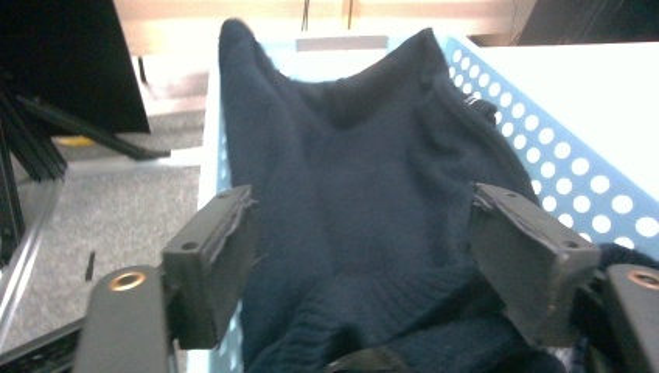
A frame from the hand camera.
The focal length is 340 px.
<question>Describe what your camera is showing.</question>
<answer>A piece of dark navy fabric is draped in a light blue plastic basket with round holes, with my two gripper fingers in the foreground and a grey, carpet-like surface to the left.</answer>
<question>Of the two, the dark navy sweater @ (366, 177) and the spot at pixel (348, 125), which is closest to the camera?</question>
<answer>the dark navy sweater @ (366, 177)</answer>
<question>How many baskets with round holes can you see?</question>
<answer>I can see one basket with round holes.</answer>
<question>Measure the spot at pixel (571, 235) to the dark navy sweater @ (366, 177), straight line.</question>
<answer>0.180 m</answer>
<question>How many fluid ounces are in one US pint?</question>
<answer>There are 16 US fluid ounces in one US pint.</answer>
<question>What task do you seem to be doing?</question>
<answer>I seem to be handling dark clothing or fabric at a basket, either picking it up or putting it in.</answer>
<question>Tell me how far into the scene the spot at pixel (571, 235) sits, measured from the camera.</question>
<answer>0.074 m</answer>
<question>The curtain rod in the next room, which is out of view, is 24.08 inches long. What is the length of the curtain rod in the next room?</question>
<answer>The curtain rod in the next room is 24.08 inches long.</answer>
